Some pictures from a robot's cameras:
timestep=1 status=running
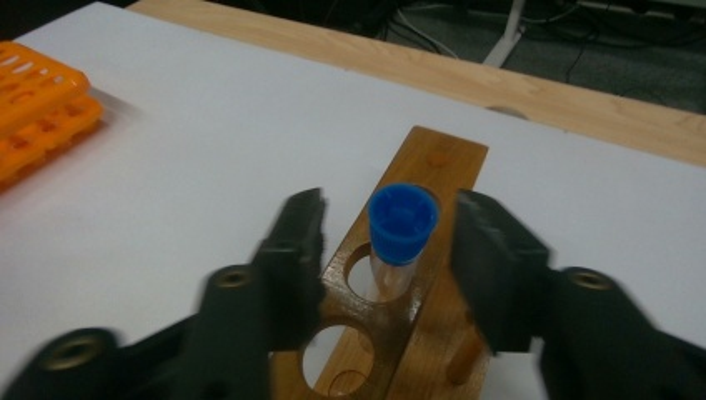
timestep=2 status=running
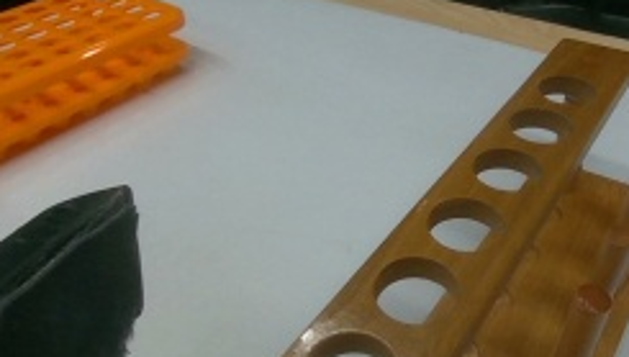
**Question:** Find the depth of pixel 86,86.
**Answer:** About 15.5 inches.

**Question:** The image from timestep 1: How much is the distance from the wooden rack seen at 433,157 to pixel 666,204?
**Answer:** About 7.5 inches.

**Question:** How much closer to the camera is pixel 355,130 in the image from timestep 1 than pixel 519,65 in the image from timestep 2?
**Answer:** 4.1 inches.

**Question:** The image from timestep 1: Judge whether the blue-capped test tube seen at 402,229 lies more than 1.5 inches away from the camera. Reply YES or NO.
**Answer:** YES.

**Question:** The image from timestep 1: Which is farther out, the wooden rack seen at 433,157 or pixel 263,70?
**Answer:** Pixel 263,70.

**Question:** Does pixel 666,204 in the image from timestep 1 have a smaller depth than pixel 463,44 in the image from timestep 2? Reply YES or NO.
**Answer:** YES.

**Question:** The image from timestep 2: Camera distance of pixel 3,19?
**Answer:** About 17.2 inches.

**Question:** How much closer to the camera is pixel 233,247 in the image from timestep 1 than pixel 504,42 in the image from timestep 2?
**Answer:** 9.5 inches.

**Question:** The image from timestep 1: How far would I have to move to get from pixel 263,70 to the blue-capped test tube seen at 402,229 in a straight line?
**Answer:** About 12.5 inches.

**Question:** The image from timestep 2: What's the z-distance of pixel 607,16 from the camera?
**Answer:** About 72.2 inches.

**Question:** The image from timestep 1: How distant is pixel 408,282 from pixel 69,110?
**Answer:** About 12.5 inches.

